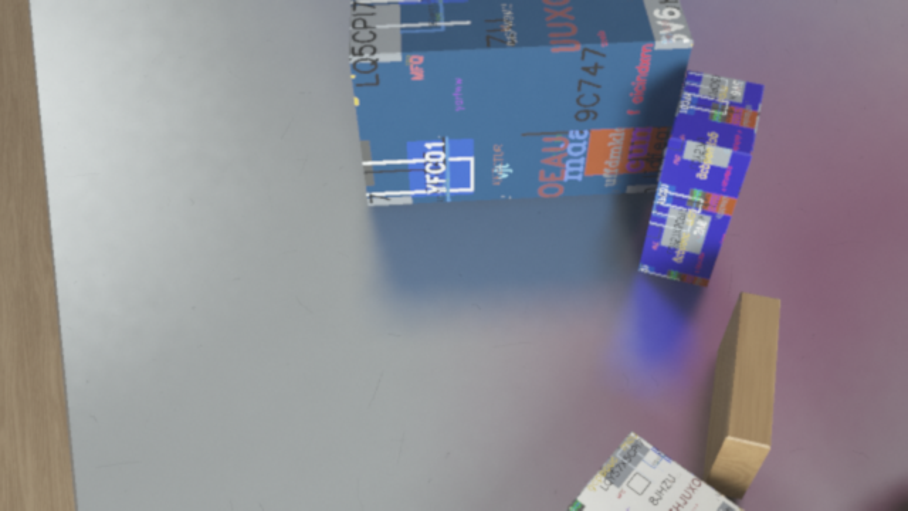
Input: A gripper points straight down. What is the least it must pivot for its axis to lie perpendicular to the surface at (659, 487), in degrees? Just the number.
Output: 0
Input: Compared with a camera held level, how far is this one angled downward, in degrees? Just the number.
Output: 52
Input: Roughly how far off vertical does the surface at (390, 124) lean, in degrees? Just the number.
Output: 0
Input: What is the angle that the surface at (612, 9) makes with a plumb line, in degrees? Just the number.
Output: 90
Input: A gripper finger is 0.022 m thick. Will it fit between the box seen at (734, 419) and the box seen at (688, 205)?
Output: yes
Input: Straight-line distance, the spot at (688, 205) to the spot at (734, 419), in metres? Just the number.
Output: 0.113
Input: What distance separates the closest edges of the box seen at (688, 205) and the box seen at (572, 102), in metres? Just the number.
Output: 0.010
